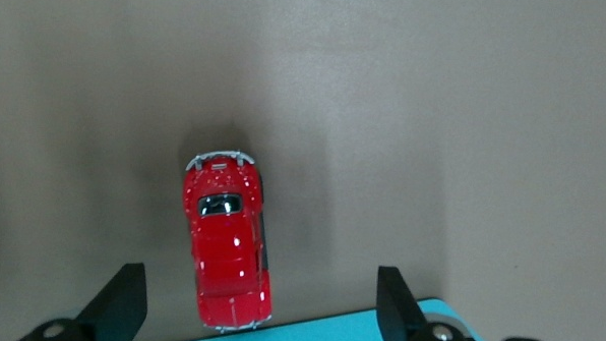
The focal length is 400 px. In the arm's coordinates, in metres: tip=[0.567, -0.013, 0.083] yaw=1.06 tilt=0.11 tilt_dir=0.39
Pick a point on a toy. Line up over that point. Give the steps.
Toy: pixel (222, 187)
Going straight down, the gripper lands at: (261, 215)
Gap right in the picture ≈ -0.021 m
Gap up in the picture ≈ 0.019 m
Picture right, in the arm's axes = (cos(yaw), sin(yaw)) = (cos(1.06), sin(1.06)) = (0.489, 0.872)
Picture up, in the arm's axes = (-sin(yaw), cos(yaw)) = (-0.872, 0.489)
Move = gap right * picture right + gap up * picture up = -0.021 * (0.489, 0.872) + 0.019 * (-0.872, 0.489) = (-0.027, -0.009) m
Goal = tip + move = (0.567, -0.013) + (-0.027, -0.009) = (0.540, -0.022) m
Distance to move = sqrt((-0.027)^2 + (-0.009)^2) = 0.028 m
Lined up to begin with (within 0.02 m)? 0.028 >= 0.02, so no
